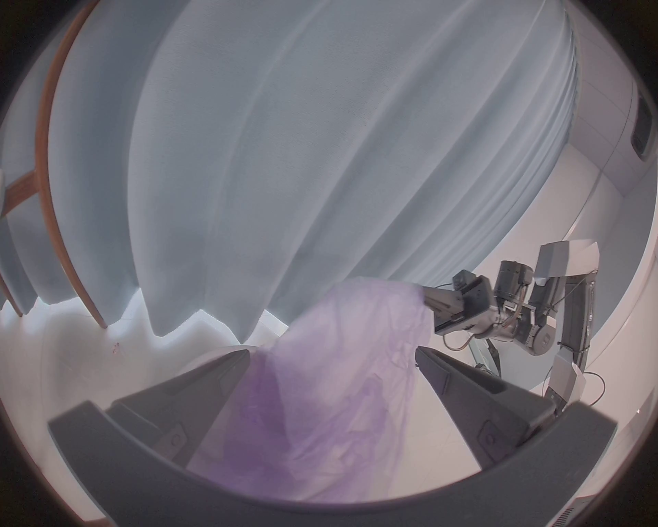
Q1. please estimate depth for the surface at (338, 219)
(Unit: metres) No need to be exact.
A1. Roughly 0.35 metres.

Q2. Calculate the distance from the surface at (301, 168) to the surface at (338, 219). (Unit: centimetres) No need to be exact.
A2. Roughly 16 centimetres.

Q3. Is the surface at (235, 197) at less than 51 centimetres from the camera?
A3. Yep.

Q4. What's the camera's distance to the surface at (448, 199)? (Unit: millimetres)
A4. Roughly 397 millimetres.

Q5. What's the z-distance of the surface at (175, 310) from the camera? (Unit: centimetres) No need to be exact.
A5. Roughly 31 centimetres.

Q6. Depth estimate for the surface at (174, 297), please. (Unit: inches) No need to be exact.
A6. Roughly 11 inches.

